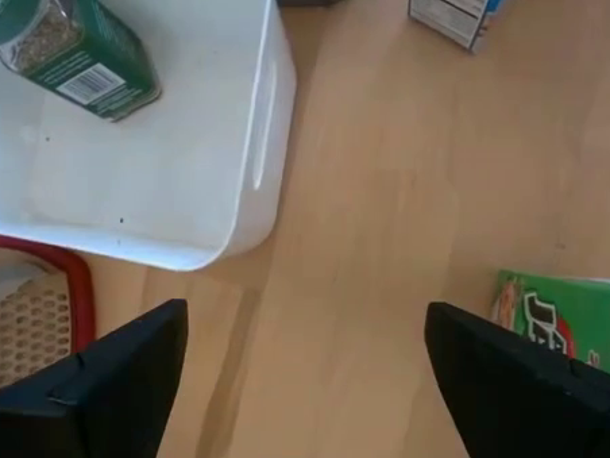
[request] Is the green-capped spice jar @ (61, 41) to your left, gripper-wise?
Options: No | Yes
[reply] Yes
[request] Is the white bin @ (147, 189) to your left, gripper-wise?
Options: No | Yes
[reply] Yes
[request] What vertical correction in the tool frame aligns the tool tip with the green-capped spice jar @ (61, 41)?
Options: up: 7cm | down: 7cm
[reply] up: 7cm
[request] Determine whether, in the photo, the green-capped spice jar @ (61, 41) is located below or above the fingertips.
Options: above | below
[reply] above
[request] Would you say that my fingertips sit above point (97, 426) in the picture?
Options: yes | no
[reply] yes
